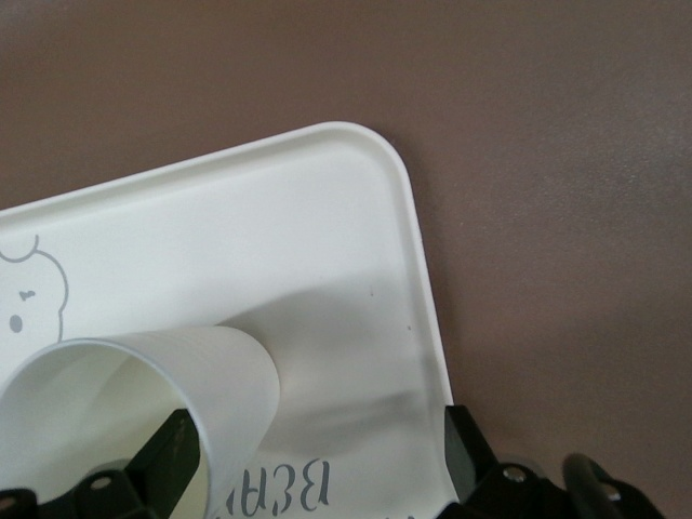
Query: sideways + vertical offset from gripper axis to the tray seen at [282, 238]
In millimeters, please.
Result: The sideways and vertical offset from the gripper's axis to the tray seen at [282, 238] is 18 millimetres left and 67 millimetres up.
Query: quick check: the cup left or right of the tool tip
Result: The lateral correction needed for the cup is to the left.
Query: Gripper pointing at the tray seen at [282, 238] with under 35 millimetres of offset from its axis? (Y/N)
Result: N
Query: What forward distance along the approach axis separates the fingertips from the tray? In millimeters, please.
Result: To be level with the tray, the gripper must still advance 27 millimetres.
